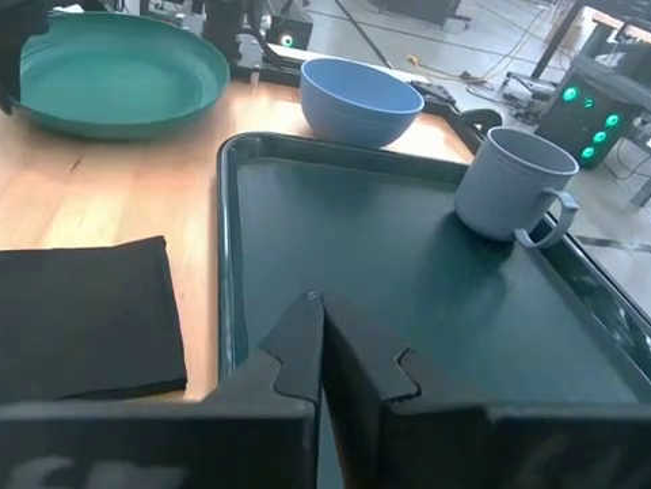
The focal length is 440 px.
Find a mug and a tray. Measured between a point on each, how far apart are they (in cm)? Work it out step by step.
Mug: pixel (522, 169), depth ≈ 39.0 cm
Tray: pixel (342, 226), depth ≈ 40.6 cm
Offset in the image plane ≈ 16.8 cm
Depth offset = 40.6 − 39.0 = 1.6 cm
Total distance = √(offset in the image plane² + depth offset²) = √(16.8² + 1.6²) = 16.9 cm
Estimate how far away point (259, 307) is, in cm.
30.5
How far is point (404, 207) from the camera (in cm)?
46.0
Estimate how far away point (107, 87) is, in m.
0.506
